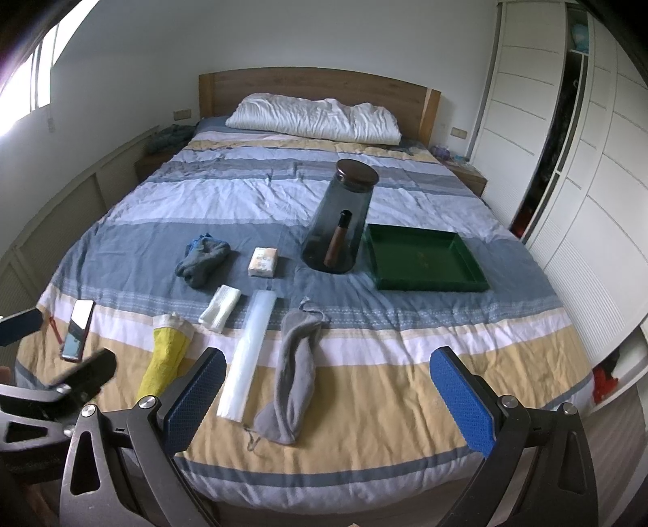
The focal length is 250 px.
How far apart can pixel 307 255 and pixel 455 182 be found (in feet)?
3.473

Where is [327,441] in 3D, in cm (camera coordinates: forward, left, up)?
(33.2, 0.1, -25.1)

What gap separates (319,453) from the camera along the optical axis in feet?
1.029

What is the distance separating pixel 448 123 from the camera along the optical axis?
1750 mm

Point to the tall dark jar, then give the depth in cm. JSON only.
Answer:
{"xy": [342, 219], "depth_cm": 49.3}

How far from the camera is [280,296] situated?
1.785 ft

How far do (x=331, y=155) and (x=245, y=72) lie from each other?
3.538 feet

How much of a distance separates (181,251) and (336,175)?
0.454 m

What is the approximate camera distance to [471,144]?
1846mm

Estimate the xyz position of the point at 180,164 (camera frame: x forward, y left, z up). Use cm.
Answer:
(105.9, 76.2, 58.4)

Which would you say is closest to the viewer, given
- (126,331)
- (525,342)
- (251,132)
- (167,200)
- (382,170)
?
(126,331)

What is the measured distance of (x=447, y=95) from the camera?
155.9cm

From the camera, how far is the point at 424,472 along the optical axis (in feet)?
0.963

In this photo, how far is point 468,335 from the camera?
51.9 centimetres

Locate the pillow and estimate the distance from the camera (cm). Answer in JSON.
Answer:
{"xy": [312, 118], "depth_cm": 131.3}

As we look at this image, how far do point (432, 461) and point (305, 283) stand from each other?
452 millimetres

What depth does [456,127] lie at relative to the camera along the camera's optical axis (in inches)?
69.76

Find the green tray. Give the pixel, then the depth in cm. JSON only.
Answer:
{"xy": [427, 260], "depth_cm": 69.3}

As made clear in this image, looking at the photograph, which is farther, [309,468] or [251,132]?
[251,132]

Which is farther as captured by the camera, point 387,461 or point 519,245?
point 519,245
